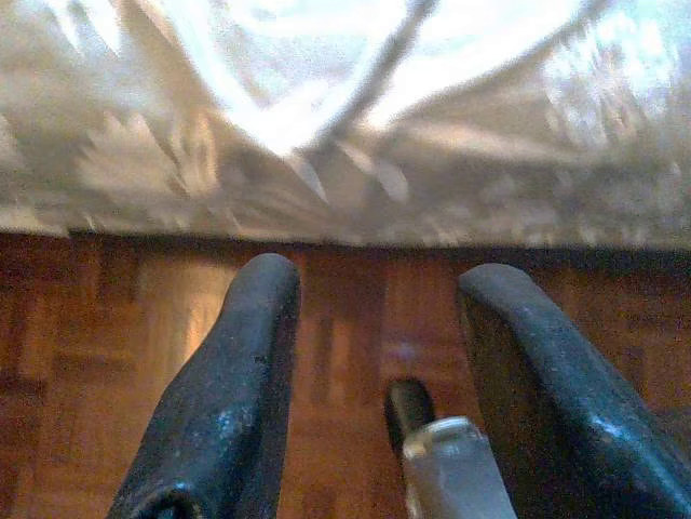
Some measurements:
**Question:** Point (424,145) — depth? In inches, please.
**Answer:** From the lens, point (424,145) is about 11 inches away.

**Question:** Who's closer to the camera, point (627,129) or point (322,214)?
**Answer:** Of point (627,129) and point (322,214), nearest the camera position is point (627,129).

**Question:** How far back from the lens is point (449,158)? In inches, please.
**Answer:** From the lens, point (449,158) is about 11 inches away.

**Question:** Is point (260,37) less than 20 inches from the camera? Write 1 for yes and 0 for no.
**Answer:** 1

